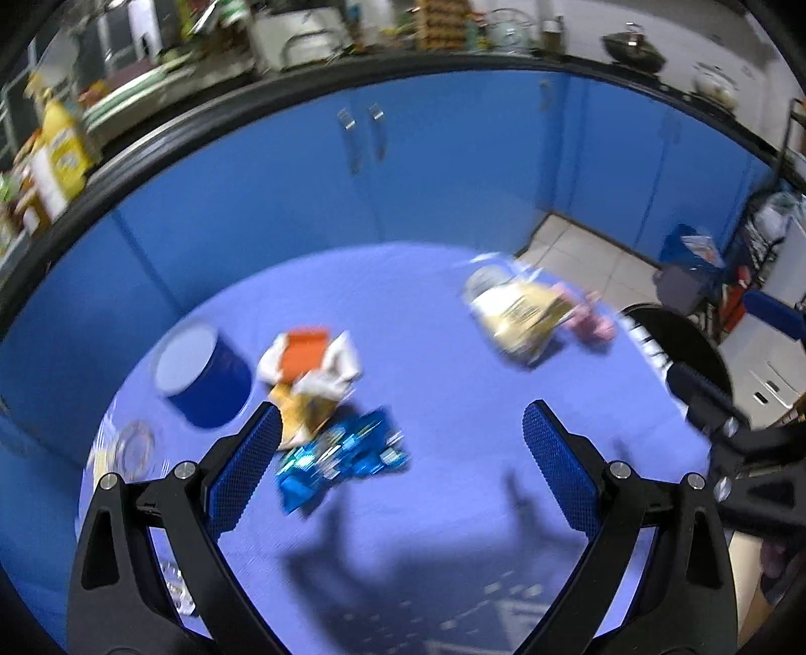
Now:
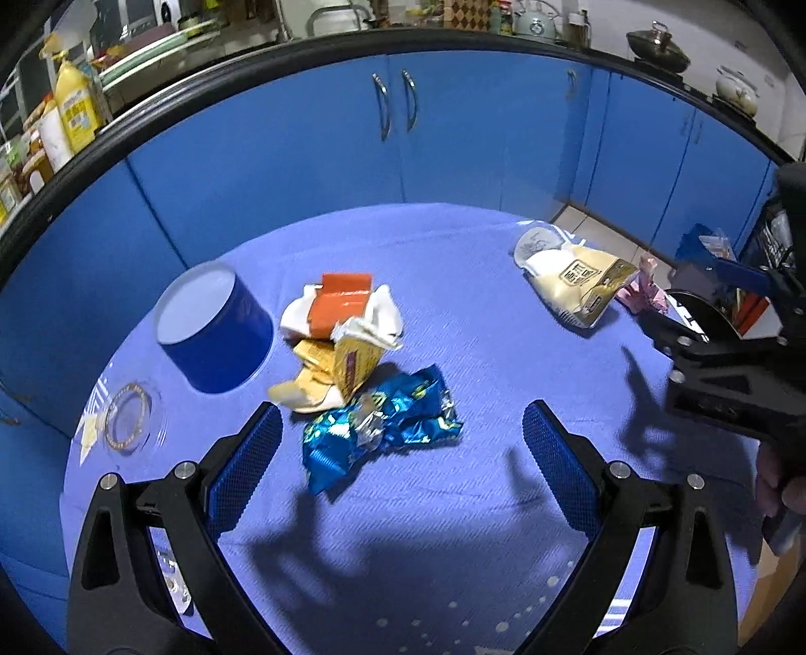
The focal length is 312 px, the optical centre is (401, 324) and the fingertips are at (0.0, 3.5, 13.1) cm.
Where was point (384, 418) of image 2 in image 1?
[340, 452]
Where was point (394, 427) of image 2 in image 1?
[347, 460]
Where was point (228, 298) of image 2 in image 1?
[211, 354]
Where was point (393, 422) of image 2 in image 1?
[346, 456]
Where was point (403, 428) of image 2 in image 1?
[355, 461]
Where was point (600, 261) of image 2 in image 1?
[545, 297]
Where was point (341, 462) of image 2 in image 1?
[308, 488]
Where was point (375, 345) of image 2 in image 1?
[332, 392]
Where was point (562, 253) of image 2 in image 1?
[510, 290]
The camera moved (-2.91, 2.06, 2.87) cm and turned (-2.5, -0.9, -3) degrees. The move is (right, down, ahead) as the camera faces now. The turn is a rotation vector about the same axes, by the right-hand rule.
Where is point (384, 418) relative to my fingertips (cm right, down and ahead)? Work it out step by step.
Match in image 1: (340, 452)
Lens distortion: too large to triangulate
Depth by eye ≈ 13.8 cm
Right of the camera ≈ -0.8 cm
Down from the camera ≈ 4.3 cm
From the fingertips = (right, down, depth) - fingertips = (-0.8, 4.3, 13.8) - (0.0, 3.5, 13.1) = (-0.8, 0.8, 0.7) cm
Between the fingers? maybe
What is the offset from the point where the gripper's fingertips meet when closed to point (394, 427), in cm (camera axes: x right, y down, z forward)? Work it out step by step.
Match in image 1: (347, 460)
Lens distortion: too large to triangulate
Depth by eye ≈ 13.9 cm
Right of the camera ≈ -0.3 cm
Down from the camera ≈ 4.8 cm
From the fingertips = (right, down, depth) - fingertips = (-0.3, 4.8, 13.9) - (0.0, 3.5, 13.1) = (-0.3, 1.3, 0.8) cm
Between the fingers? maybe
